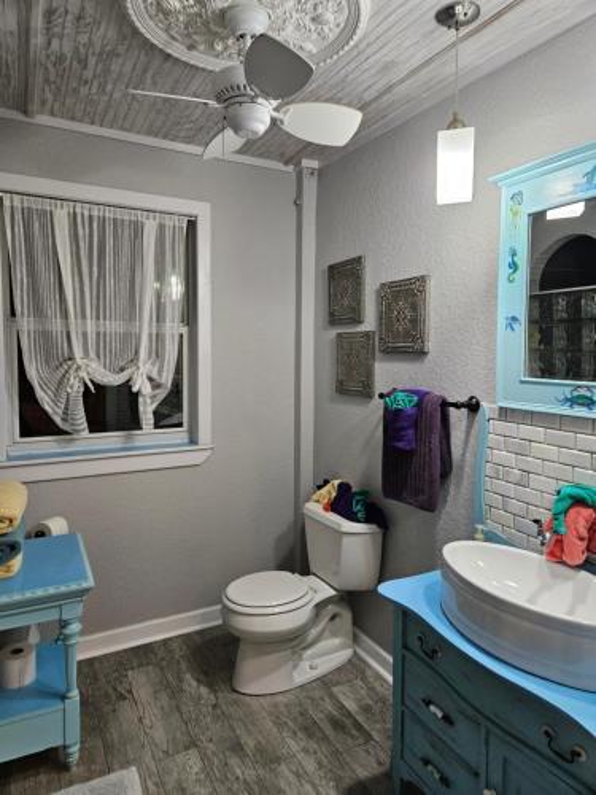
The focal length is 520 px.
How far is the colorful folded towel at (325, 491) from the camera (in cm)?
258.6
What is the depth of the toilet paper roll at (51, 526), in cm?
218.4
